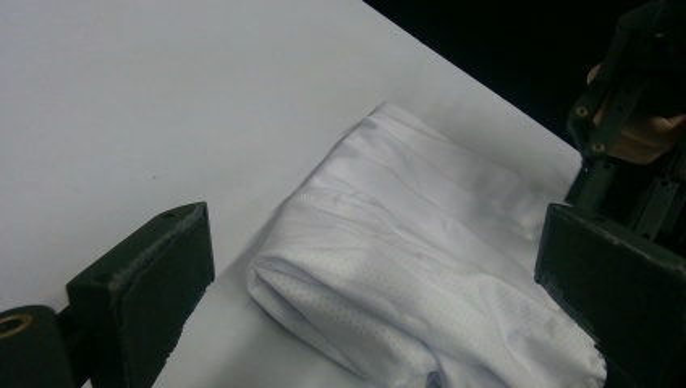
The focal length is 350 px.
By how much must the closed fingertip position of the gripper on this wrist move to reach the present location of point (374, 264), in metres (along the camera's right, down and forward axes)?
(0.002, 0.021, 0.024)

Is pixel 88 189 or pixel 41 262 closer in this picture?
pixel 41 262

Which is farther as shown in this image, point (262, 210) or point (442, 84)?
point (442, 84)

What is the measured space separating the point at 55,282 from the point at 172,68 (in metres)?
0.14

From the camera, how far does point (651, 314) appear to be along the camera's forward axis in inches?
2.45

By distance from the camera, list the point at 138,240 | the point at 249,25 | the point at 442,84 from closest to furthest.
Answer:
the point at 138,240, the point at 249,25, the point at 442,84

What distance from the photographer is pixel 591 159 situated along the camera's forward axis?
0.603 feet

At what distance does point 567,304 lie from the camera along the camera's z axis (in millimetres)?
80

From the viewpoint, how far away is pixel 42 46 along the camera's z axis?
180 mm

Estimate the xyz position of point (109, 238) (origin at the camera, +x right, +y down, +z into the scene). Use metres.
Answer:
(-0.089, 0.017, 0.134)

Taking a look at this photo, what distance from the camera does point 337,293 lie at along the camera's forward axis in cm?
13.3

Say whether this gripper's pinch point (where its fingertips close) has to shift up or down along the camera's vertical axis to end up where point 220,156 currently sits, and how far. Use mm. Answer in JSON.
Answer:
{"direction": "up", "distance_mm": 26}

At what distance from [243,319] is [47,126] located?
12.2 centimetres

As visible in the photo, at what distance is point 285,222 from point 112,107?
10.8 centimetres

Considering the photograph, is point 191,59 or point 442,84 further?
point 442,84

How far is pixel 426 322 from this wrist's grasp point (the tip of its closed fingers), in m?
0.05

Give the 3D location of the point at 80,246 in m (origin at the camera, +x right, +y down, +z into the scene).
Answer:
(-0.096, 0.020, 0.128)

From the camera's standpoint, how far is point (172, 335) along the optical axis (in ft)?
0.23

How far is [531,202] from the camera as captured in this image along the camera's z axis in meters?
0.29

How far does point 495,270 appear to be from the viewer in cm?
21.7

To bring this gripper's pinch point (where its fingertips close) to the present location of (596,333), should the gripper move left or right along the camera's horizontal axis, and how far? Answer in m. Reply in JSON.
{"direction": "right", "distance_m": 0.043}

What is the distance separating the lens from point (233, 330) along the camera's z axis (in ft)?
0.43

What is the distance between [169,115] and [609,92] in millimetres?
236

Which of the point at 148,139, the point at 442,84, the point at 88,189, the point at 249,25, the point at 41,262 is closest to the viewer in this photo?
the point at 41,262

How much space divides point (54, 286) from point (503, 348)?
0.17 meters

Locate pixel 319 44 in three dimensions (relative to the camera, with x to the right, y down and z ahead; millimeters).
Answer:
(-20, -135, 316)

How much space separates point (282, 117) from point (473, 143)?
0.18 metres
